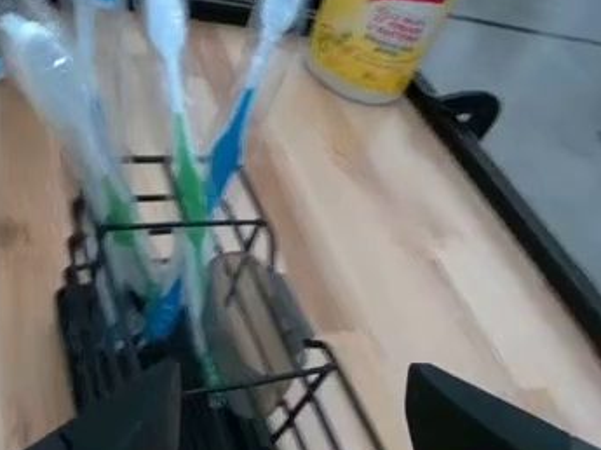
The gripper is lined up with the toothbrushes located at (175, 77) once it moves 0.037 m left and 0.055 m up.
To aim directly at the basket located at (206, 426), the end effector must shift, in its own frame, down.
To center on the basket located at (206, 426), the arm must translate left.
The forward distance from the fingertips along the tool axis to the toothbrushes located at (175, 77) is 0.140 m.
